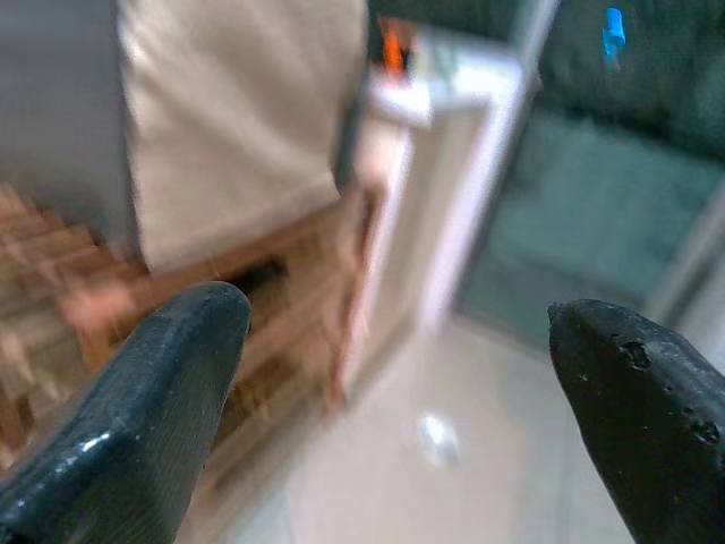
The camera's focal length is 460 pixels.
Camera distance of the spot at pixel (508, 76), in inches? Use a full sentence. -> The distance from the camera to the spot at pixel (508, 76) is 41.5 in.
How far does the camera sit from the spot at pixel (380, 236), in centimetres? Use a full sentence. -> The range from the camera to the spot at pixel (380, 236) is 86.1 cm.
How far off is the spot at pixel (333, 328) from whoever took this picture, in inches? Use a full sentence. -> From where the picture was taken, the spot at pixel (333, 328) is about 35.7 in away.
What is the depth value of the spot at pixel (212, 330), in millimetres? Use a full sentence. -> The spot at pixel (212, 330) is at a depth of 75 mm.
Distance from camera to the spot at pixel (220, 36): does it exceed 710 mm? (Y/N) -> N.
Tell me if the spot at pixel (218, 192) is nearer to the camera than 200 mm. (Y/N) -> N.
